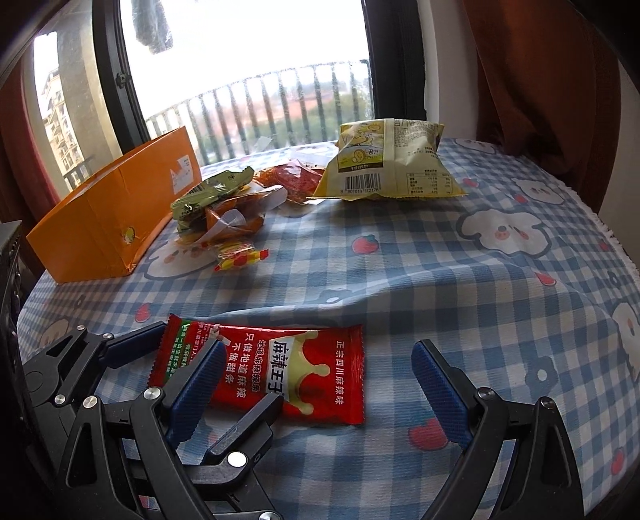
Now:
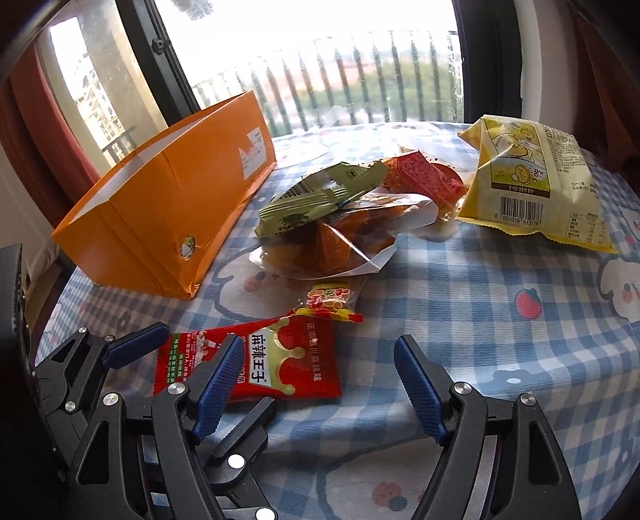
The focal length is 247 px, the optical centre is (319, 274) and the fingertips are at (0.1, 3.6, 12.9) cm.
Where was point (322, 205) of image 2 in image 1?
[208, 197]
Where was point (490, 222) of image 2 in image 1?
[336, 196]
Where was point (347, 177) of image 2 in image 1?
[228, 180]
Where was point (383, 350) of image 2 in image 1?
[240, 282]
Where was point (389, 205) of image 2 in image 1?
[248, 194]
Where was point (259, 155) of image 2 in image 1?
[187, 176]
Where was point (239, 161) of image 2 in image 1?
[170, 179]
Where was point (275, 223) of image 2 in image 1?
[179, 209]
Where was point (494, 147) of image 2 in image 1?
[344, 143]
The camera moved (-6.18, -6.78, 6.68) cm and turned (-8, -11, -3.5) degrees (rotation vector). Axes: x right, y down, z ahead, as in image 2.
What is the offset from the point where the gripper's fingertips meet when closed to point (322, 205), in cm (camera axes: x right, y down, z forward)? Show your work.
Match in image 1: (208, 197)
Lens distortion: too large to triangulate
Estimated depth ≈ 15.3 cm
Right of the camera = (x - centre x) · depth / focal length = (322 - 319) · 15.3 / 247 = 0.2 cm
Down from the camera = (y - centre y) · depth / focal length = (205 - 274) · 15.3 / 247 = -4.3 cm
From the fingertips = (right, down, depth) - fingertips = (0.2, -4.3, 15.3) - (0.1, 3.6, 12.9) = (0.1, -7.9, 2.4) cm
Is that point where the fingertips would close? no
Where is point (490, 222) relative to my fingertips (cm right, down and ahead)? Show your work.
Match in image 1: (336, 196)
Lens distortion: too large to triangulate
Estimated depth ≈ 15.0 cm
Right of the camera ≈ 12.9 cm
Down from the camera ≈ -4.0 cm
From the fingertips = (right, down, depth) - fingertips = (12.9, -4.0, 15.0) - (0.1, 3.6, 12.9) = (12.8, -7.6, 2.1) cm
Is that point where the fingertips would close? no
